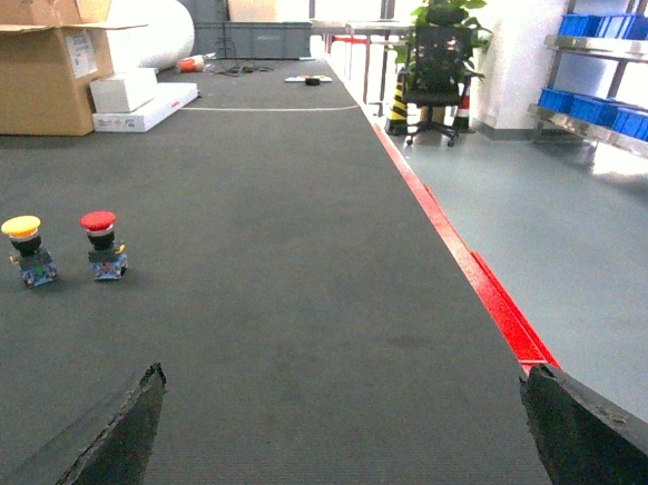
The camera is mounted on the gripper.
From the end effector fingertips to the red edge strip at pixel [530, 349] it is 0.41m.
